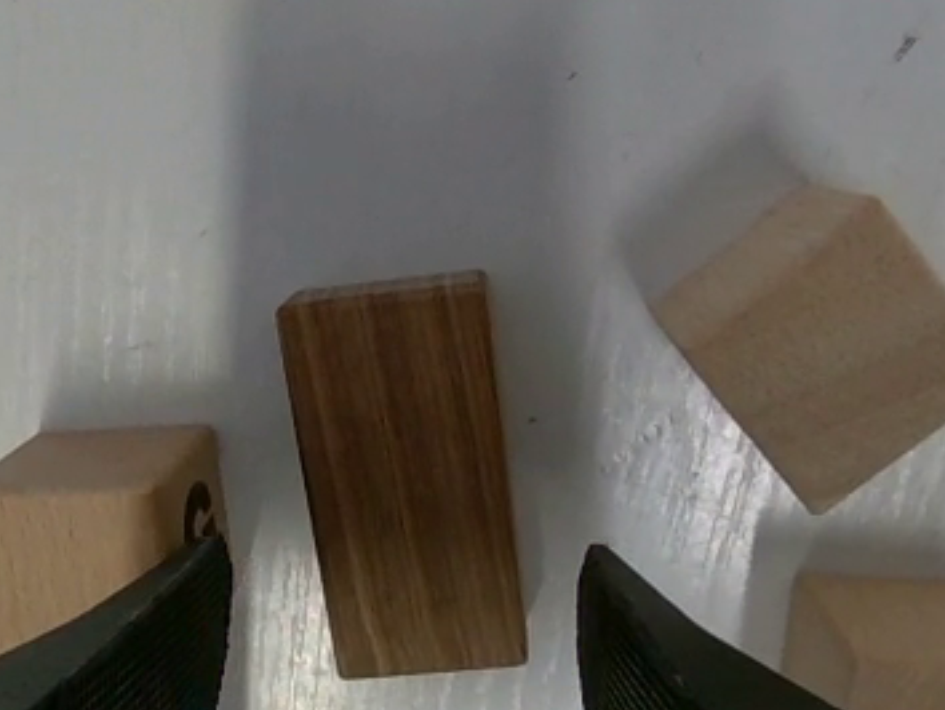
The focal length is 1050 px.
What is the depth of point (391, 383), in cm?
14.8
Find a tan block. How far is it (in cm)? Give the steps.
Position in the image: (820, 324)
Edge pixels: (733, 414), (924, 265)
Span in the image = √((924 − 733)² + (414 − 265)²) = 242 px
Real span ≈ 2.9 cm
Distance from the camera = focal length × real span / span in the image = 1050 × 2.9 / 242 = 12.6 cm
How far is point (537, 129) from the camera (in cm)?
15.0
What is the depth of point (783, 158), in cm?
15.0
